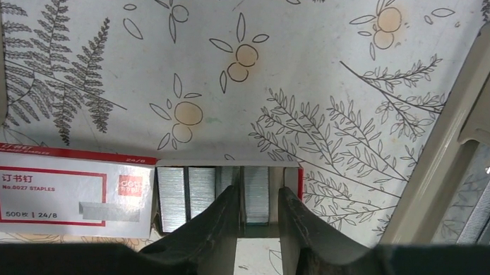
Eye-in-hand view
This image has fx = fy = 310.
(1) What's the sideways correction so the jaws line up with the box located at <56, 191>? Answer in a sentence.
Solution: For the fingers to line up with the box located at <56, 191>, the hand should shift 8.8 cm left.
